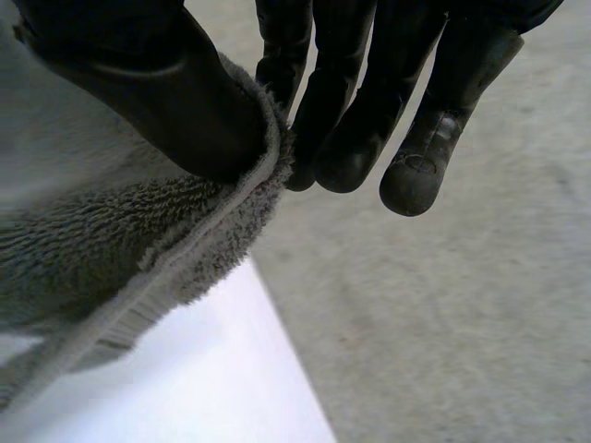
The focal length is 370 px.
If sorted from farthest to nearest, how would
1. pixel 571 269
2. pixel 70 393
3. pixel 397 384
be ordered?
pixel 397 384 > pixel 571 269 > pixel 70 393

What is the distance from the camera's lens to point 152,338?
525mm

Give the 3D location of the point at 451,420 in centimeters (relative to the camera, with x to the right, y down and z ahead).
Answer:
(28.4, 36.1, 64.4)

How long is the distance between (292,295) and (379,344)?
197 millimetres

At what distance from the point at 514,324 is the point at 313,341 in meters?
0.365

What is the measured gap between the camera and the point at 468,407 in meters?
0.632

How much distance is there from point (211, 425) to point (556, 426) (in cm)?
54.8

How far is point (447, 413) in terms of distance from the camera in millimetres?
646

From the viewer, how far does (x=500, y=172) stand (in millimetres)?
599

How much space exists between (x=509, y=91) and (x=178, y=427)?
0.718 meters

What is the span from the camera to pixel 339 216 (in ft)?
2.339

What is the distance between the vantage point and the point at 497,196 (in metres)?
0.603

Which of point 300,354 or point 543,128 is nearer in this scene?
point 543,128

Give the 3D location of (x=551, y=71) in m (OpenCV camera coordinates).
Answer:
(0.407, -0.230, 0.564)

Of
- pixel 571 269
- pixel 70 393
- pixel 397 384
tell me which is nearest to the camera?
pixel 70 393

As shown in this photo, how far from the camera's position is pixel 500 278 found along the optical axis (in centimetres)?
60.5

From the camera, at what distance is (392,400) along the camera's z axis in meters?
0.684

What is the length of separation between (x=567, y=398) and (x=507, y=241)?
262mm

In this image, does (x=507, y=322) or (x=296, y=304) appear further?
(x=296, y=304)

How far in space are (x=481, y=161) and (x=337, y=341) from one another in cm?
42.6

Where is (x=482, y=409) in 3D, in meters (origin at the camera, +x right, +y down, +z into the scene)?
(0.329, 0.331, 0.623)

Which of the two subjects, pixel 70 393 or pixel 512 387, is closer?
pixel 70 393

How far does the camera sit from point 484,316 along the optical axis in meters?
0.618
